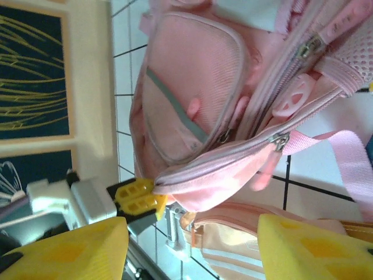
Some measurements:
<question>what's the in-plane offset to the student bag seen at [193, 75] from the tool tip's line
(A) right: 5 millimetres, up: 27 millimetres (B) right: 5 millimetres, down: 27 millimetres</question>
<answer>(A) right: 5 millimetres, up: 27 millimetres</answer>
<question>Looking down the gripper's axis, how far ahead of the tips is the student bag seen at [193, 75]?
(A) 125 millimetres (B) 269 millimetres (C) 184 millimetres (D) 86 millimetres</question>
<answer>(C) 184 millimetres</answer>
